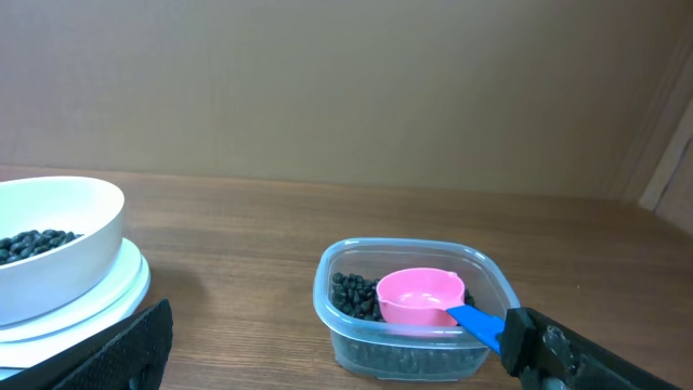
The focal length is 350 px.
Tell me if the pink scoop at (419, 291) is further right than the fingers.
yes
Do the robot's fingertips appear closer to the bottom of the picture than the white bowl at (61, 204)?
Yes.
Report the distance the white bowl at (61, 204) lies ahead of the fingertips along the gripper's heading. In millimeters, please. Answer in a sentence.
Along the tool axis, the white bowl at (61, 204) sits beyond the tool tip by 250 millimeters.
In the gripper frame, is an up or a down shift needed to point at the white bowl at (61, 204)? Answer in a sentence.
To aim directly at the white bowl at (61, 204), the end effector must shift, in its own frame, down.
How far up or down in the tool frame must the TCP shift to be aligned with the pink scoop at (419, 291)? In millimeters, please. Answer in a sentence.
In gripper coordinates, the vertical correction needed to align with the pink scoop at (419, 291) is 144 millimeters down.
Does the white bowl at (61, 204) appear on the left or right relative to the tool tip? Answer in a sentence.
To grasp the white bowl at (61, 204), the jaws have to slide left.
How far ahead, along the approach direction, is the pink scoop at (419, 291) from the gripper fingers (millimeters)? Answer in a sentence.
Projected onto the approach axis, the distance from the fingertips to the pink scoop at (419, 291) comes to 185 millimeters.
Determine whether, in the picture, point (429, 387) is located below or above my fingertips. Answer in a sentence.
In the picture, point (429, 387) is below the fingertips.
